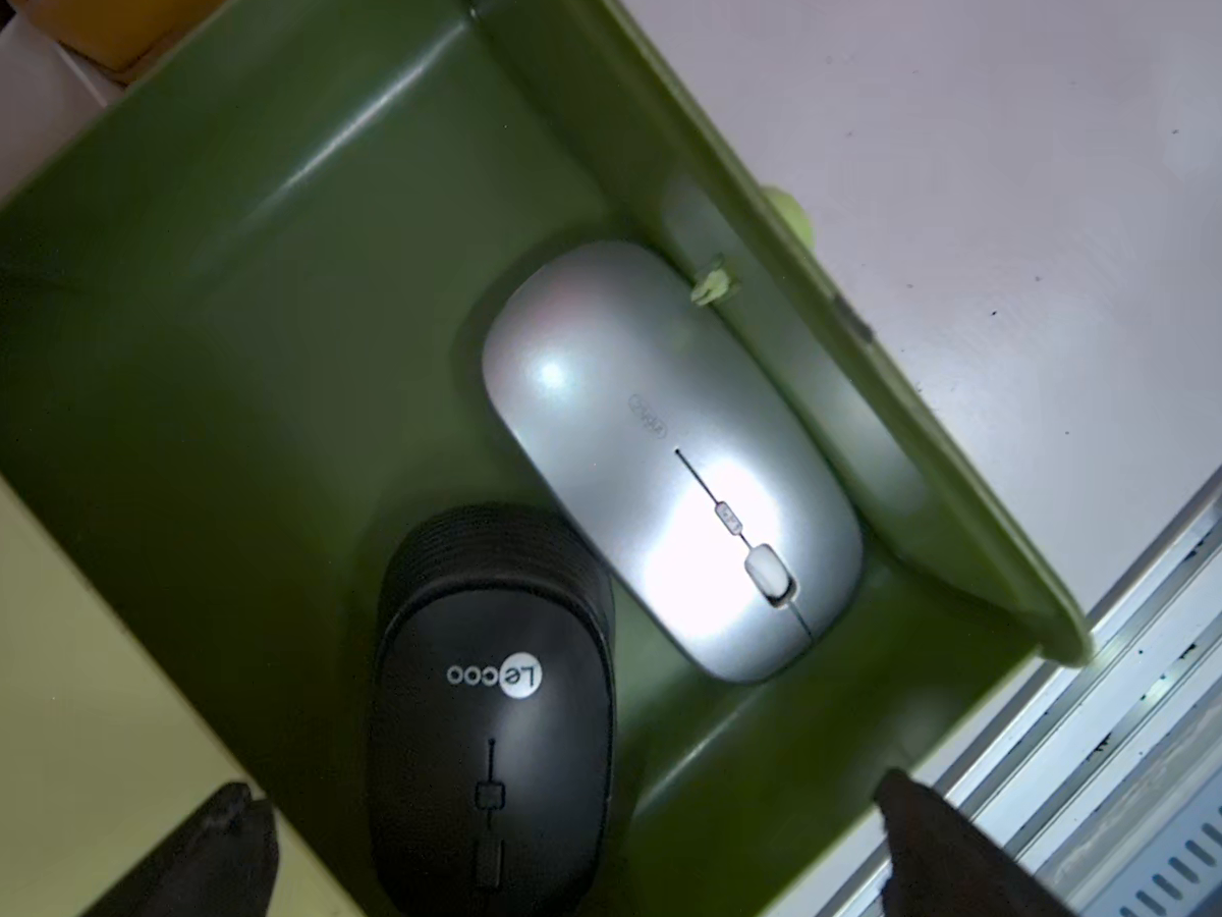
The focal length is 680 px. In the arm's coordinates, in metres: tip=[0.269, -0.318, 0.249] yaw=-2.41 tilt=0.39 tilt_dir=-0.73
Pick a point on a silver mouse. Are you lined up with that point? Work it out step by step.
Silver mouse: at (676, 457)
Where the gripper would land: (578, 653)
Gap right in the image ≈ 0.023 m
Gap up in the image ≈ 0.041 m
Image right, in the arm's axes = (cos(yaw), sin(yaw)) = (cos(-2.41), sin(-2.41)) = (-0.744, -0.668)
Image up, in the arm's axes = (-sin(yaw), cos(yaw)) = (0.668, -0.744)
Move = gap right × image right + gap up × image up = 0.023 × (-0.744, -0.668) + 0.041 × (0.668, -0.744) = (0.010, -0.046) m
Target = tip + move = (0.269, -0.318) + (0.010, -0.046) = (0.279, -0.364) m
Distance to move = √(0.010² + (-0.046)²) = 0.047 m
Lined up (within 0.02 m)? 0.047 ≥ 0.02, so no
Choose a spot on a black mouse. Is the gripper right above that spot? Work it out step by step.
Black mouse: at (493, 661)
Where the gripper would land: (578, 653)
Gap right in the image ≈ -0.019 m
Gap up in the image ≈ 0.000 m
Image right, in the arm's axes = (cos(yaw), sin(yaw)) = (cos(-2.41), sin(-2.41)) = (-0.744, -0.668)
Image up, in the arm's axes = (-sin(yaw), cos(yaw)) = (0.668, -0.744)
Move = gap right × image right + gap up × image up = -0.019 × (-0.744, -0.668) + 0.000 × (0.668, -0.744) = (0.014, 0.013) m
Target = tip + move = (0.269, -0.318) + (0.014, 0.013) = (0.283, -0.305) m
Distance to move = √(0.014² + 0.013²) = 0.019 m
Lined up (within 0.02 m)? 0.019 < 0.02, so yes
